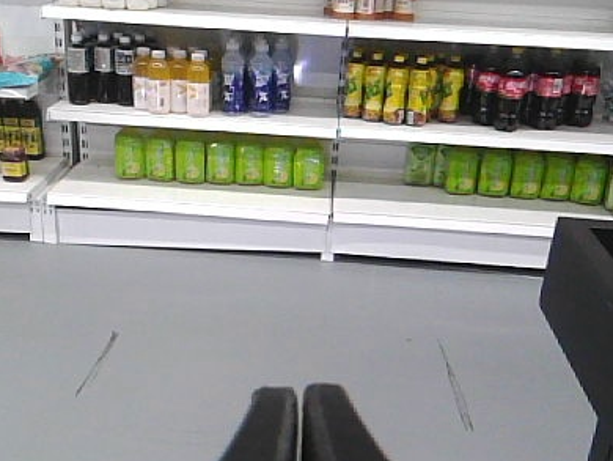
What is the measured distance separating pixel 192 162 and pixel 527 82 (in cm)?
105.9

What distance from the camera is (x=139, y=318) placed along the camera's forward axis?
2.03 metres

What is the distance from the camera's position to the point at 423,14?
8.198 feet

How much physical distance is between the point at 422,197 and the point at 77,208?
42.87 inches

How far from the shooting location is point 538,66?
7.960 feet

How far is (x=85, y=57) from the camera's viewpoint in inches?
93.44

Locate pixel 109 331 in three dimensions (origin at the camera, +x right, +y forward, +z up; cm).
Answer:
(-50.1, 196.0, -25.6)

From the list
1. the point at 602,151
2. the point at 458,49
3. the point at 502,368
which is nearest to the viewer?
the point at 502,368

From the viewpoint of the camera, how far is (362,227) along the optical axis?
2370mm

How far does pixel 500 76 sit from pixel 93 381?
1.45m

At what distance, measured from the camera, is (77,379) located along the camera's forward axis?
1.76 metres

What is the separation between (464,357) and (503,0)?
1203 mm

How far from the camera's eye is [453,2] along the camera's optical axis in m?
2.50

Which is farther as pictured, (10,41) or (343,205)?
(10,41)

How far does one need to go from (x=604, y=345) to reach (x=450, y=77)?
6.056 feet

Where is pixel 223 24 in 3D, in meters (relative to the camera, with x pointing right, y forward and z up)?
(-0.239, 2.249, 0.592)

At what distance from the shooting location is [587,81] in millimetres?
2389

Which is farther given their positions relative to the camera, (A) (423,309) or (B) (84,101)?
(B) (84,101)

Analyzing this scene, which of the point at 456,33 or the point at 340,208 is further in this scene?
the point at 340,208

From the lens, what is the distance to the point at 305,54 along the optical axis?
2.58m

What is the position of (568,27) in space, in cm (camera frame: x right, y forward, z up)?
(82.9, 250.9, 64.4)

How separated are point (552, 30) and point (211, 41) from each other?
3.429 feet

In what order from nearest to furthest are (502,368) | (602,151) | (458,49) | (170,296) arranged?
(502,368) → (170,296) → (602,151) → (458,49)
